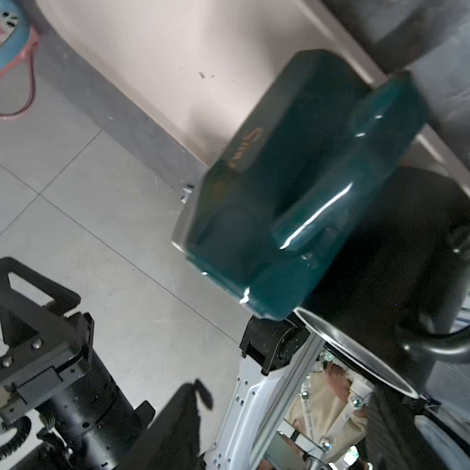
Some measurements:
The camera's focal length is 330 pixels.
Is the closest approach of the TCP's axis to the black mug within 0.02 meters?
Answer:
No
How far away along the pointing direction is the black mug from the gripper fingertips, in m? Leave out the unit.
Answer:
0.062
